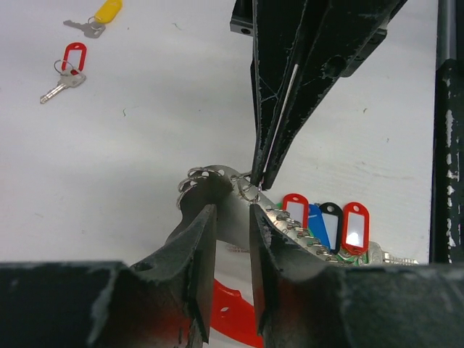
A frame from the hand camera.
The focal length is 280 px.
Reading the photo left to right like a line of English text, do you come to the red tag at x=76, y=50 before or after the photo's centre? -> before
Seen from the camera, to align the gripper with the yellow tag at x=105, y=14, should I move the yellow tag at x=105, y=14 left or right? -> right
